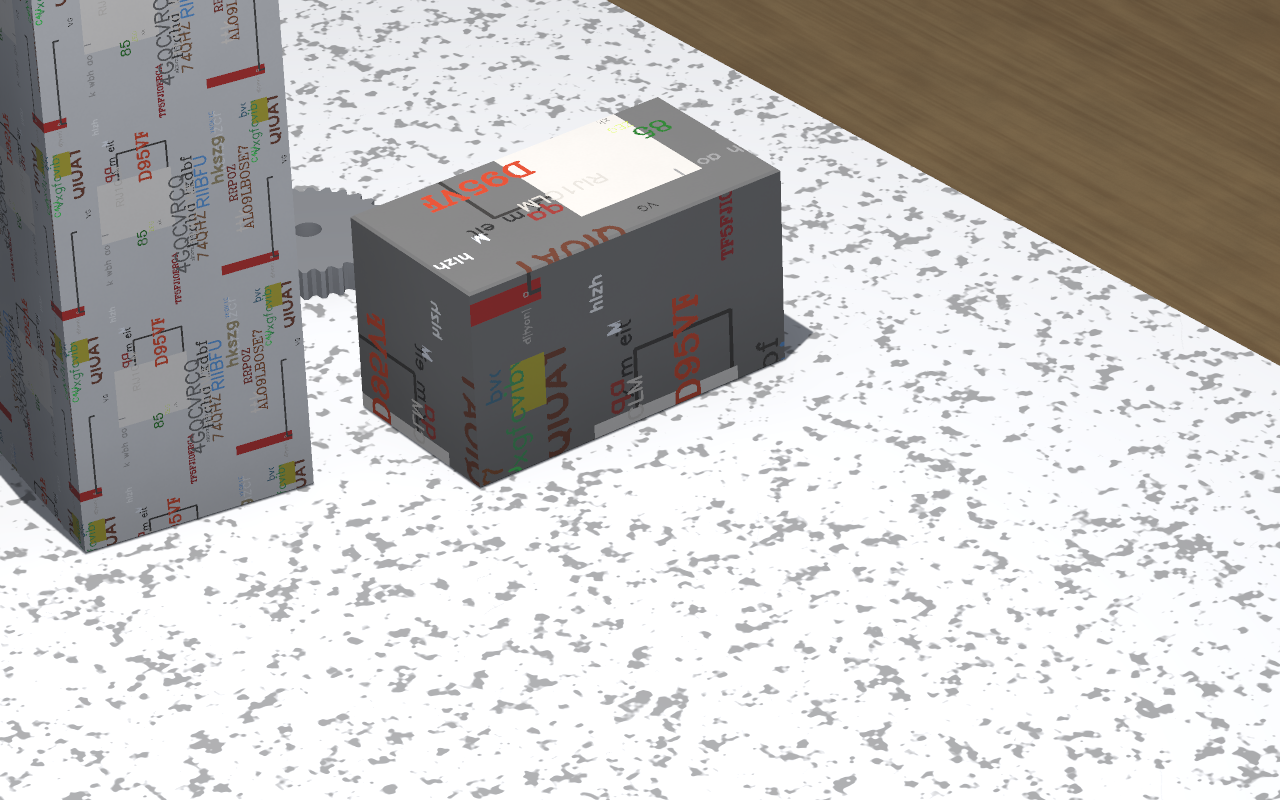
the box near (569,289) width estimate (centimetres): 9
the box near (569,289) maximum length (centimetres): 14
